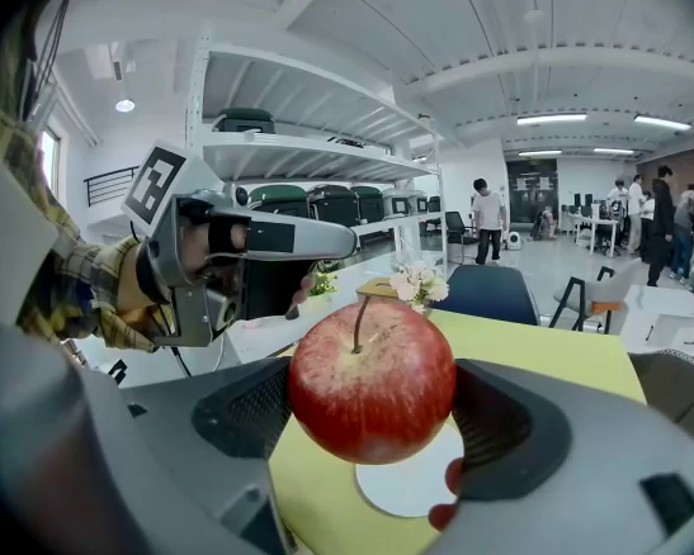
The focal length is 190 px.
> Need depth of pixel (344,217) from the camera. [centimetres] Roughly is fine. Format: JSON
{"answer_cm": 100}
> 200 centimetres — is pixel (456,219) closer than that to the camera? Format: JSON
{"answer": false}
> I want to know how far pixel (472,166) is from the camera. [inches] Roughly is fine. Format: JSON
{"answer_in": 159}
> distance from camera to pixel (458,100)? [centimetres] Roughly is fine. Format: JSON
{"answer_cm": 212}
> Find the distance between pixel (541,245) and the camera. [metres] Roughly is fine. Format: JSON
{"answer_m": 3.25}
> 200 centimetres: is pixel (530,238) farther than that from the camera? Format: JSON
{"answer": true}
